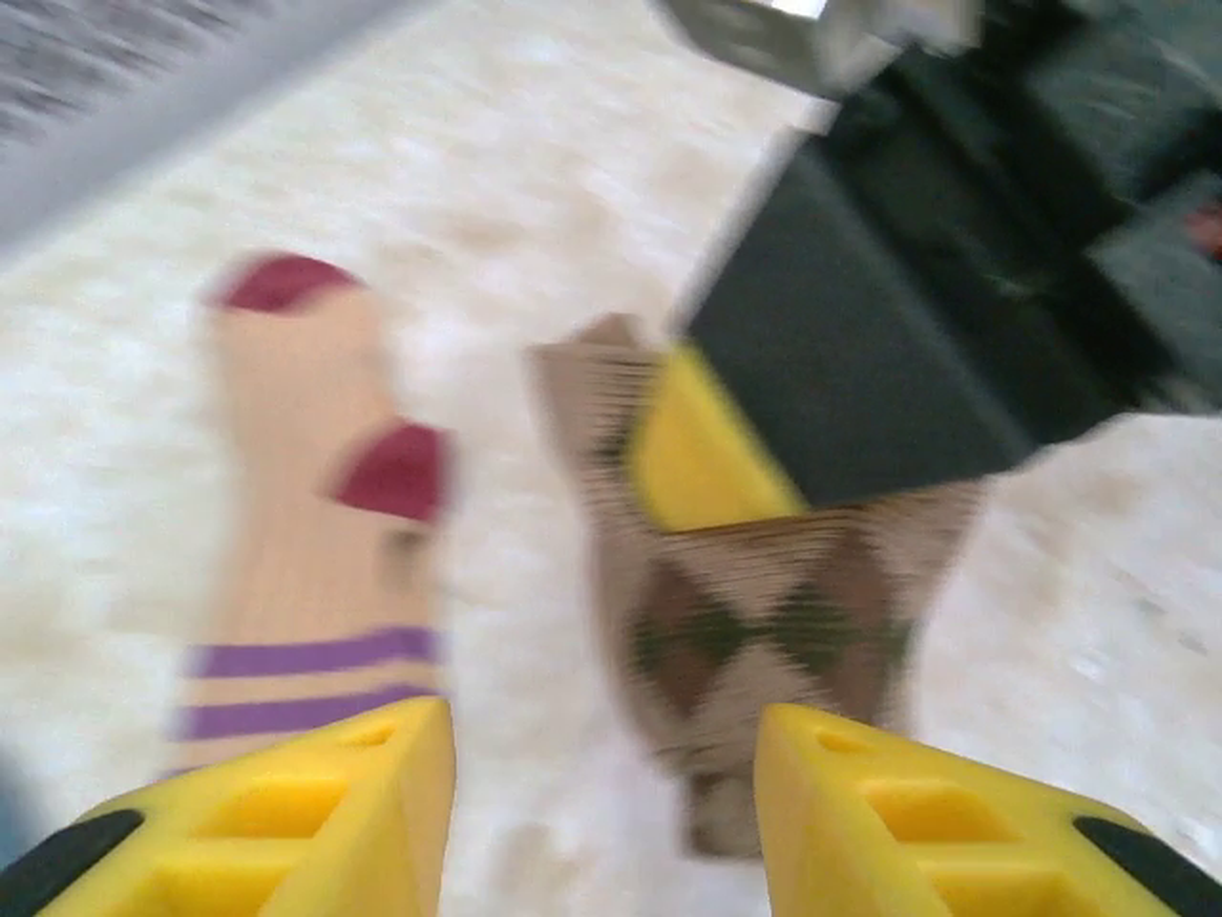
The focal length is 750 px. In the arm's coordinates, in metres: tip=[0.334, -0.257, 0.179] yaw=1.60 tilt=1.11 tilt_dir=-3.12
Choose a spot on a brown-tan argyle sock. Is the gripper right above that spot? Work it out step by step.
Brown-tan argyle sock: pixel (722, 621)
Where the gripper would land: (599, 916)
Offset right in the image ≈ 0.021 m
Offset up in the image ≈ 0.028 m
Image right, in the arm's axes = (cos(yaw), sin(yaw)) = (cos(1.60), sin(1.60)) = (-0.029, 1.000)
Image up, in the arm's axes = (-sin(yaw), cos(yaw)) = (-1.000, -0.029)
Move = offset right × image right + offset up × image up = 0.021 × (-0.029, 1.000) + 0.028 × (-1.000, -0.029) = (-0.029, 0.020) m
Goal = tip + move = (0.334, -0.257) + (-0.029, 0.020) = (0.305, -0.237) m
Length of the move = √((-0.029)² + 0.020²) = 0.035 m
Lined up (within 0.02 m)? 0.035 ≥ 0.02, so no
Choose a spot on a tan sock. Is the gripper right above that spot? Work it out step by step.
Tan sock: pixel (319, 639)
Where the gripper would land: (599, 916)
Offset right in the image ≈ -0.102 m
Offset up in the image ≈ 0.084 m
Image right, in the arm's axes = (cos(yaw), sin(yaw)) = (cos(1.60), sin(1.60)) = (-0.029, 1.000)
Image up, in the arm's axes = (-sin(yaw), cos(yaw)) = (-1.000, -0.029)
Move = offset right × image right + offset up × image up = -0.102 × (-0.029, 1.000) + 0.084 × (-1.000, -0.029) = (-0.081, -0.104) m
Goal = tip + move = (0.334, -0.257) + (-0.081, -0.104) = (0.253, -0.361) m
Length of the move = √((-0.081)² + (-0.104)²) = 0.132 m
Lined up (within 0.02 m)? 0.132 ≥ 0.02, so no
